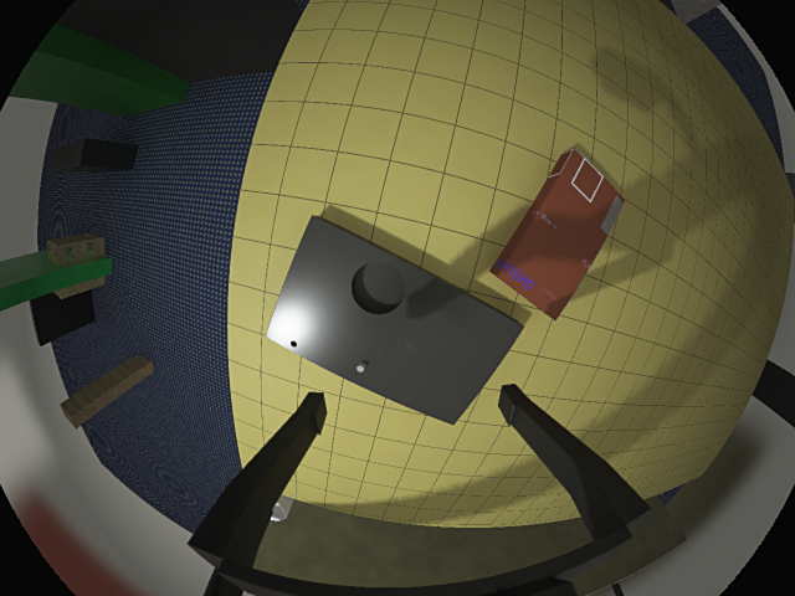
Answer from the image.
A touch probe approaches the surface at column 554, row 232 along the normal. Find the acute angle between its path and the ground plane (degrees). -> 90 degrees.
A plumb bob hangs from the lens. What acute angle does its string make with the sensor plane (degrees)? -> 75 degrees.
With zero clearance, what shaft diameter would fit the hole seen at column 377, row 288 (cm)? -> 4 cm.
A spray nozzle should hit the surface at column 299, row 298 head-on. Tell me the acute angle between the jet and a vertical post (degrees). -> 0 degrees.
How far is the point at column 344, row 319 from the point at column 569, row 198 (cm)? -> 21 cm.
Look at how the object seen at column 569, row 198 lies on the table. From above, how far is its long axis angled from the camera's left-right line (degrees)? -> 58 degrees.
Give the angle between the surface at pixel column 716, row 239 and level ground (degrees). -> 0 degrees.
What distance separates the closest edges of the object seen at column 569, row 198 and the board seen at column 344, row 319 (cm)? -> 2 cm.
